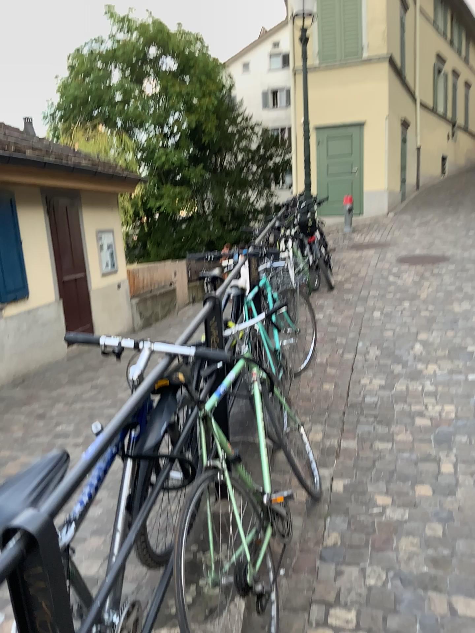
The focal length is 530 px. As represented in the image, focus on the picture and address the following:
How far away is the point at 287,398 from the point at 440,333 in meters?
1.73

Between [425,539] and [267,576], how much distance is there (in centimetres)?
68

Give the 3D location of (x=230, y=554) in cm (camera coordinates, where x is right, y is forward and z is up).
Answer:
(-3, 208, -95)

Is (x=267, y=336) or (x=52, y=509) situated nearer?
(x=52, y=509)

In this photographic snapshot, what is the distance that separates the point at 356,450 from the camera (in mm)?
2893

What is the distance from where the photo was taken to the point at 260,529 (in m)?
2.11

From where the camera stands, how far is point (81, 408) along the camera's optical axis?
4.94 metres

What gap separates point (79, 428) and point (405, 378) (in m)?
2.65

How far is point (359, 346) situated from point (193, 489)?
3.01 meters

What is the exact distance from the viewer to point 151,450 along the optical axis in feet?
5.52

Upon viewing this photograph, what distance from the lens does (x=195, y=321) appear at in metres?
2.02

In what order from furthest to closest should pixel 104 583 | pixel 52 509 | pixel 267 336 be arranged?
pixel 267 336
pixel 104 583
pixel 52 509

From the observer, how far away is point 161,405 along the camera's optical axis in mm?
1757

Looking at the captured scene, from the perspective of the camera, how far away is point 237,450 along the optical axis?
112 inches

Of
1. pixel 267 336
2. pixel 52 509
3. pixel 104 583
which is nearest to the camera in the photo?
pixel 52 509

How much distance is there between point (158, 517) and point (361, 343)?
2802mm

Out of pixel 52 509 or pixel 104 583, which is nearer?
pixel 52 509

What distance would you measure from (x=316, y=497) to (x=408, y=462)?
58cm

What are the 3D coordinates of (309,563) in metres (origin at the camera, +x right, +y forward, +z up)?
(0.28, 2.11, -1.00)

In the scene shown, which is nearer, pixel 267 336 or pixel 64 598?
pixel 64 598

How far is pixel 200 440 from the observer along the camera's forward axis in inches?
83.3

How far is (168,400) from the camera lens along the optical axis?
1803 mm

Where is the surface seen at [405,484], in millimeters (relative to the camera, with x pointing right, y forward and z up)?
(810, 2547, -823)
